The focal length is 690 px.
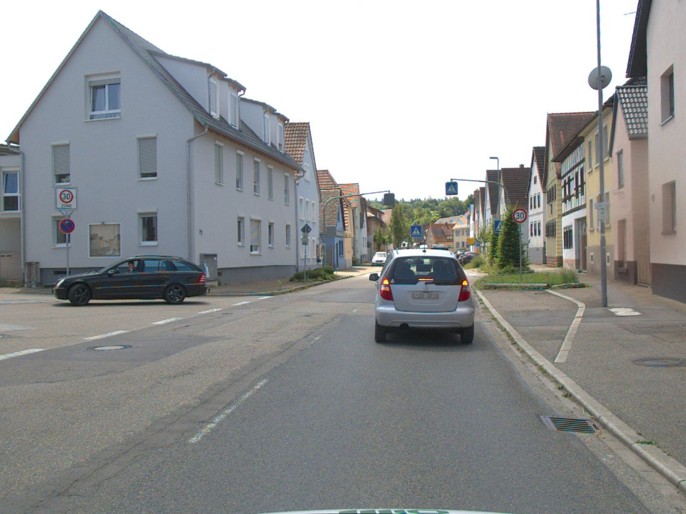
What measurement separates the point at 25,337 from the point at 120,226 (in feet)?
58.6

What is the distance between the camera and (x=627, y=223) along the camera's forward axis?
2597 cm

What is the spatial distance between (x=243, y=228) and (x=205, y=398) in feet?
89.9

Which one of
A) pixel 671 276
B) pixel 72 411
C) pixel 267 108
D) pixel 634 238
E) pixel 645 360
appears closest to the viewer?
pixel 72 411

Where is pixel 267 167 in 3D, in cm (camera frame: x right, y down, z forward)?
(-419, -474, 3844)

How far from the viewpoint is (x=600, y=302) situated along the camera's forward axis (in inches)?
722

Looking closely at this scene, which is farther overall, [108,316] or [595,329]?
[108,316]

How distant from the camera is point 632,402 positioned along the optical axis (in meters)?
7.10

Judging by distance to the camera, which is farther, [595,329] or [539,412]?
[595,329]

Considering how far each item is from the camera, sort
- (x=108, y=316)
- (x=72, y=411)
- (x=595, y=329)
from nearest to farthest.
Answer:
1. (x=72, y=411)
2. (x=595, y=329)
3. (x=108, y=316)

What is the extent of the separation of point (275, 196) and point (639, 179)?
20790 mm

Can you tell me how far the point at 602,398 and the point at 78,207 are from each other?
2574 centimetres

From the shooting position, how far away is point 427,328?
11789 millimetres

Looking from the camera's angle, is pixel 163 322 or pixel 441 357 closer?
pixel 441 357

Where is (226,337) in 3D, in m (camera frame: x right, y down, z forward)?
(-2.11, 1.39, 12.58)

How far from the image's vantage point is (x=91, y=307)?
1995 cm

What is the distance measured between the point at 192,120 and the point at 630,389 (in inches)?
942

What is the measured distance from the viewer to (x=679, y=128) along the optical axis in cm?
1692

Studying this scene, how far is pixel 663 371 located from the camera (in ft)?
28.1

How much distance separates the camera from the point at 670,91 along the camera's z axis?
18.5 meters

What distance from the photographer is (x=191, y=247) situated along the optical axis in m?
28.5

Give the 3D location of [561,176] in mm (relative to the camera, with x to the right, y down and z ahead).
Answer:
(15824, -5603, 49895)

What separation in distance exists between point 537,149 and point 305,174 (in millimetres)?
26500
